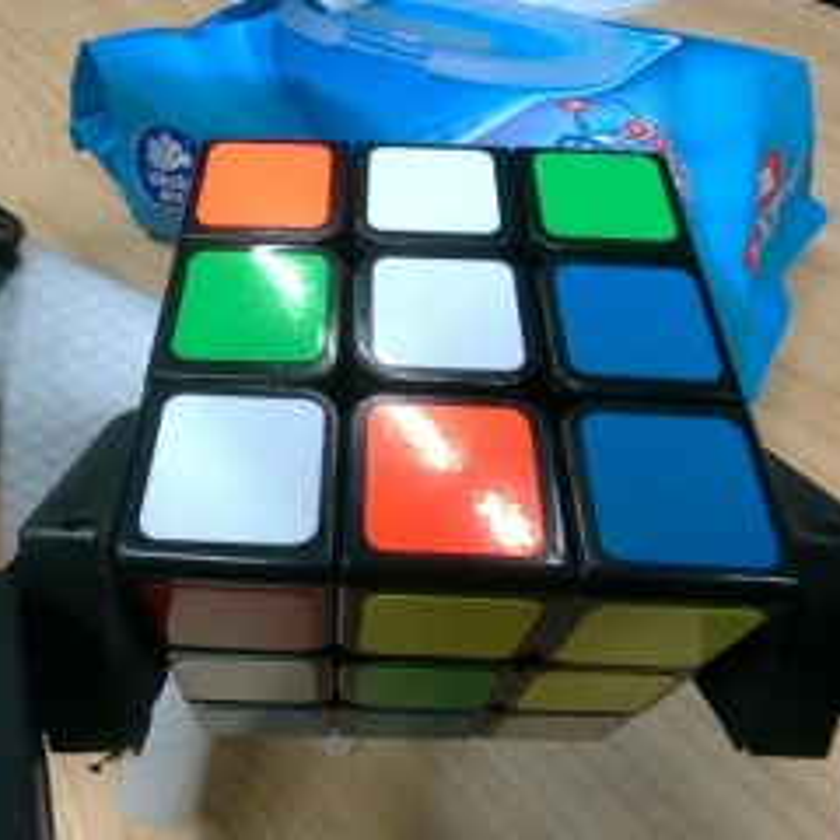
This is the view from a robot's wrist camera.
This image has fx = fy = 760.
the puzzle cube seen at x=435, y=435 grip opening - 1.9 in
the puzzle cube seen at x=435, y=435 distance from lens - 2.4 in
